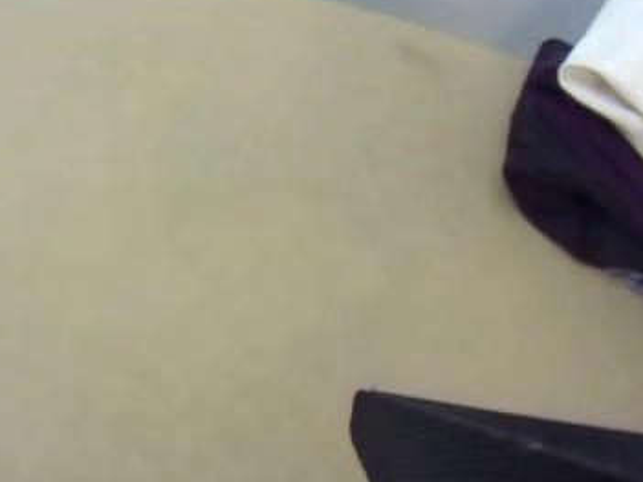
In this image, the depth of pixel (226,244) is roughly 28.6 centimeters.
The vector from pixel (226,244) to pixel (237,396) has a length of 7.4 centimeters.
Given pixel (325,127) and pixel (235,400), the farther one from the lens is pixel (325,127).
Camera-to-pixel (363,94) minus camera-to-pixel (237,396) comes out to 12.9 centimeters.
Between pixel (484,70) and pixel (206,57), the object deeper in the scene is pixel (484,70).
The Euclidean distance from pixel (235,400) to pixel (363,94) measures 20.8 centimeters.
